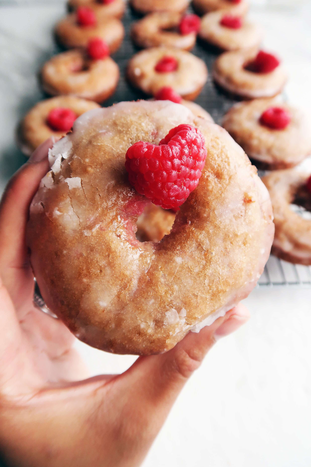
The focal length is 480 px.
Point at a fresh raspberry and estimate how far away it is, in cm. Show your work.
Position in the image: (167, 166)
Endpoints: (138, 192), (203, 136)
Apparent size = √((203 − 138)² + (192 − 136)²) = 86 px
Physical size ≈ 2.7 cm
Depth = focal length × physical size / apparent size = 480 × 2.7 / 86 = 15.1 cm
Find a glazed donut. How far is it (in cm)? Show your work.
Position in the image: (131, 268)
Endpoints: (29, 246), (271, 220)
Apparent size = √((271 − 29)² + (246 − 220)²) = 243 px
Physical size ≈ 8.4 cm
Depth = focal length × physical size / apparent size = 480 × 8.4 / 243 = 16.6 cm
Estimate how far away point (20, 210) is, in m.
0.185
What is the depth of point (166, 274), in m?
0.163
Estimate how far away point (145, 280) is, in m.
0.163
